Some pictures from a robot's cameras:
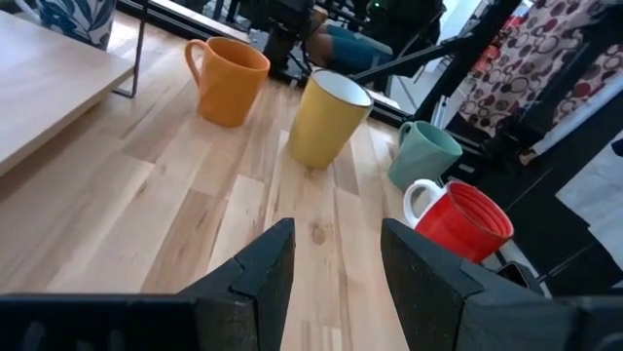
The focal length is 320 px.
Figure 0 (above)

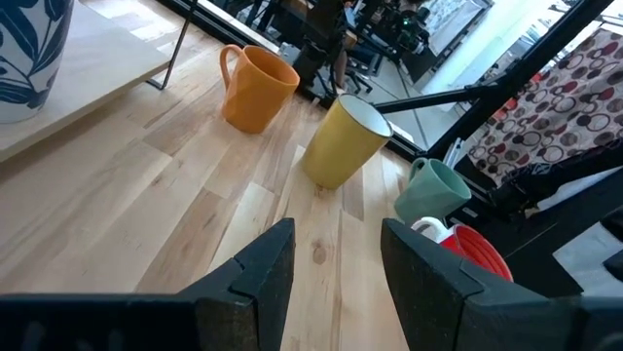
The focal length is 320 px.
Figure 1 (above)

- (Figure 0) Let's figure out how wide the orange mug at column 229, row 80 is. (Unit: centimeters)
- Approx. 11.7 cm
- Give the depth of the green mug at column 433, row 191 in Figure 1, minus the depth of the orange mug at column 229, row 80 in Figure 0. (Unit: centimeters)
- 8.7 cm
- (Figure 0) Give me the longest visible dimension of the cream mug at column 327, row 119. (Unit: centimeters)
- Approx. 14.1 cm
